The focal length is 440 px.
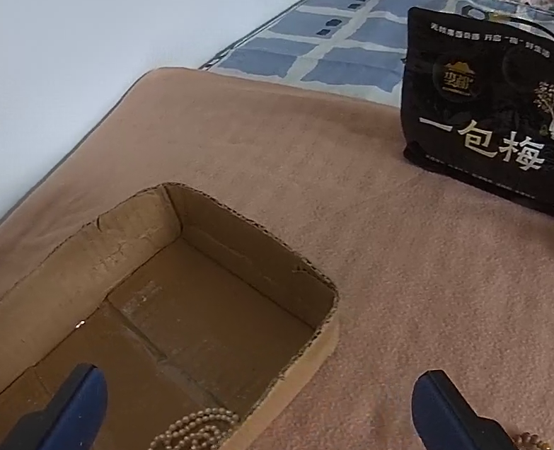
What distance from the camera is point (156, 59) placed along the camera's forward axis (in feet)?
1.81

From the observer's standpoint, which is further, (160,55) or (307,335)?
(160,55)

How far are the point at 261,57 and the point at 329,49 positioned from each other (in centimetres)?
10.2

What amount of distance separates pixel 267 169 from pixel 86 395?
1.068 ft

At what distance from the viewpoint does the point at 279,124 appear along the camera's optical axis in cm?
45.1

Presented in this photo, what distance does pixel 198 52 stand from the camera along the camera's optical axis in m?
0.62

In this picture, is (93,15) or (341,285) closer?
(341,285)

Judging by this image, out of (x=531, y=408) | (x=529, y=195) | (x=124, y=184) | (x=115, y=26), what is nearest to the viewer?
(x=531, y=408)

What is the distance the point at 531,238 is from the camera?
0.32m

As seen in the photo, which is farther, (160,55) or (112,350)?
(160,55)

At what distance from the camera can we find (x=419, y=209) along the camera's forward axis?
0.35 m

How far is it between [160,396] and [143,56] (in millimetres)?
444

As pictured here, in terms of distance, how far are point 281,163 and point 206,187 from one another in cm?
7.4

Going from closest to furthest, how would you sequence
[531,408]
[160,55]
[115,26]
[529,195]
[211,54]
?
1. [531,408]
2. [529,195]
3. [115,26]
4. [160,55]
5. [211,54]

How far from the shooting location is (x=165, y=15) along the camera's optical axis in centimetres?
53.6

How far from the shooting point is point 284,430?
240 millimetres

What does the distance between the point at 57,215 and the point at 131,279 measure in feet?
0.46

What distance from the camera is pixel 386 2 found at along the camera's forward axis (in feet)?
2.46

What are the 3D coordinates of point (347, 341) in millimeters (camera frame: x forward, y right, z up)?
(278, 47, -76)

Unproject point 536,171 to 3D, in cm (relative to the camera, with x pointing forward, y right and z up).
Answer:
(31.2, 21.4, 4.6)

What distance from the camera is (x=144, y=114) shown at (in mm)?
491

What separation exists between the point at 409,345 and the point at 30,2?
0.48m

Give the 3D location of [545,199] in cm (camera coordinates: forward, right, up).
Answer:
(32.5, 23.3, 2.5)
